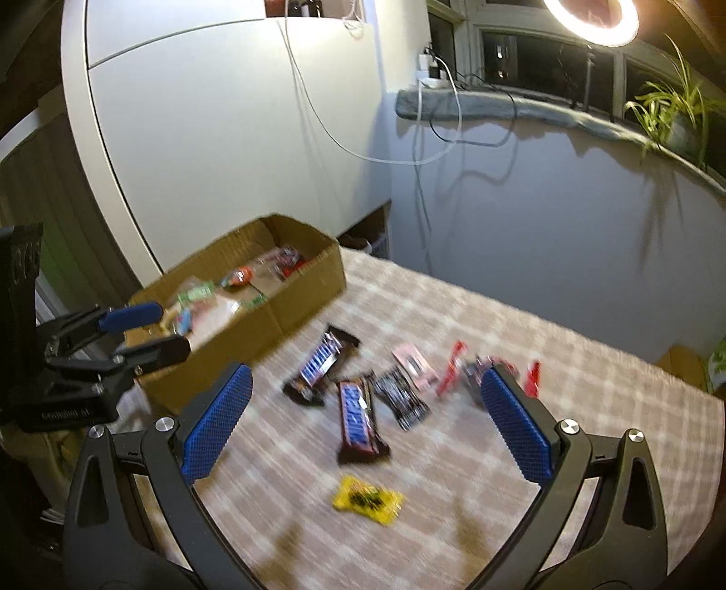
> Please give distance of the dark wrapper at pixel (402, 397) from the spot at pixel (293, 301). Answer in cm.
Roughly 14.1 cm.
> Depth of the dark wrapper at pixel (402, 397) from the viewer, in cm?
Roughly 21.7 cm.
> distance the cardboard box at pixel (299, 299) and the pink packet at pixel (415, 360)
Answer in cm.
Roughly 13.0 cm.
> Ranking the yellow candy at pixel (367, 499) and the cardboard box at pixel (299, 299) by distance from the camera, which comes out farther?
The cardboard box.
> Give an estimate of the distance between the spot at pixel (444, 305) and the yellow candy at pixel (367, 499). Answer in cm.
Roughly 21.1 cm.
